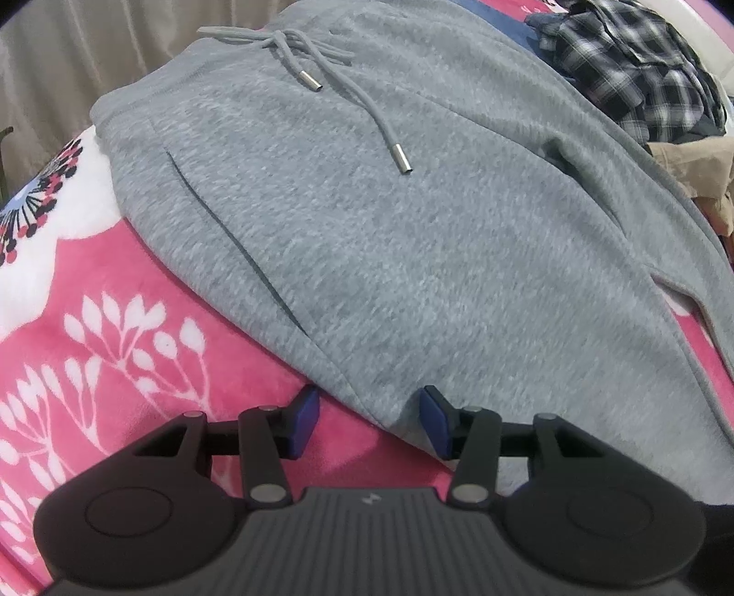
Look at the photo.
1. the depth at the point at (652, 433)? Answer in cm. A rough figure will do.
18
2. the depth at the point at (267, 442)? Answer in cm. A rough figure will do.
7
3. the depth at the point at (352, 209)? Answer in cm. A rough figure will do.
16
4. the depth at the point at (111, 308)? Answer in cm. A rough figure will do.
13
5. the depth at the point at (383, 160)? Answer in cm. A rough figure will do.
18
